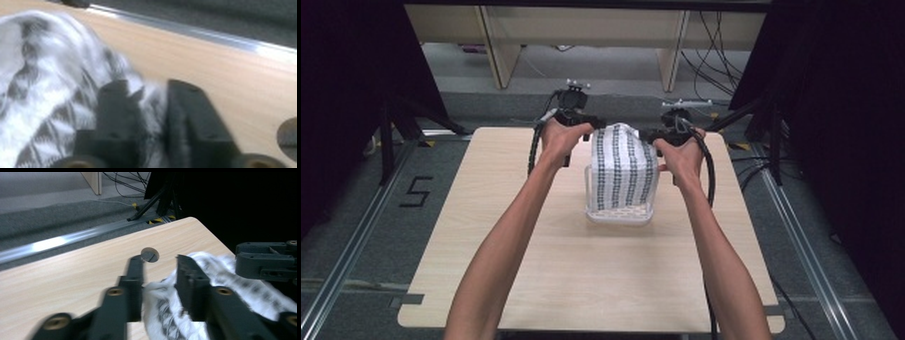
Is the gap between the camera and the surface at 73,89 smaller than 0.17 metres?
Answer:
Yes
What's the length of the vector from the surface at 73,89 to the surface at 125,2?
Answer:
1.42 metres
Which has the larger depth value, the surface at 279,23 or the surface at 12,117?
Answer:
The surface at 279,23
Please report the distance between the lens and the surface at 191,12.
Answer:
1.41 metres
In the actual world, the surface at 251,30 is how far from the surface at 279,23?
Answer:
0.10 metres
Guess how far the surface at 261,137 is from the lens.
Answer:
0.33 metres
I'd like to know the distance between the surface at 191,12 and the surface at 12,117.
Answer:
1.34 metres
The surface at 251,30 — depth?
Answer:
1.31 metres
